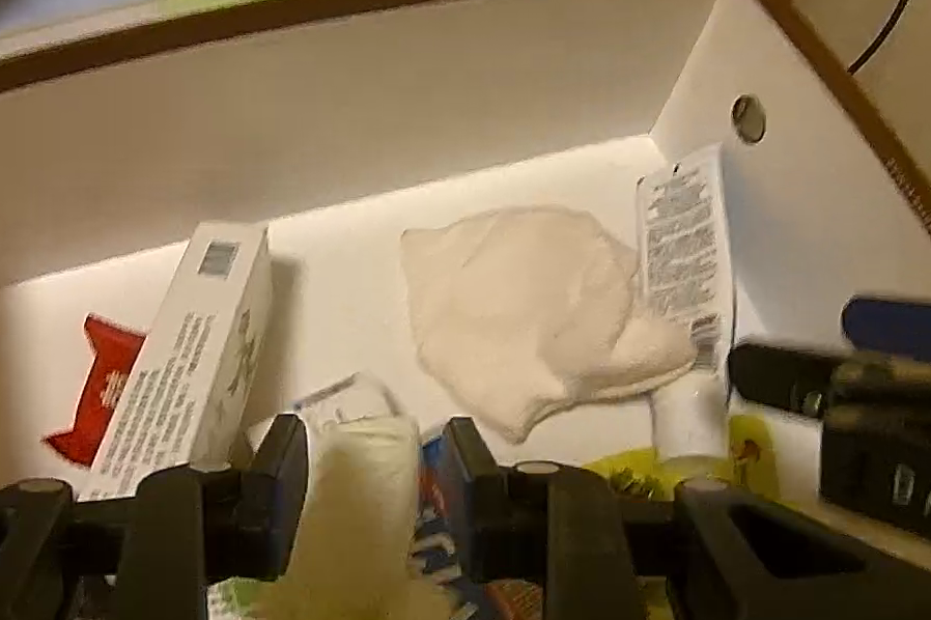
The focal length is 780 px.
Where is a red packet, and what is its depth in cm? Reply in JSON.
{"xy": [114, 343], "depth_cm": 26.4}
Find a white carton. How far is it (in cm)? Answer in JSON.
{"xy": [194, 372], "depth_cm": 21.6}
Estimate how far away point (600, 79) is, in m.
0.311
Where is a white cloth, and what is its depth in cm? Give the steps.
Location: (534, 320)
Edge pixels: (418, 354), (637, 268)
Apparent span = sqrt((637 - 418)^2 + (354 - 268)^2) = 235 px
Real span: about 8.5 cm
Distance from the camera = focal length * real span / apparent span = 780 * 8.5 / 235 = 28.2 cm
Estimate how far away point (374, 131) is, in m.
0.290
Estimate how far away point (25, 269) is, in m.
0.285
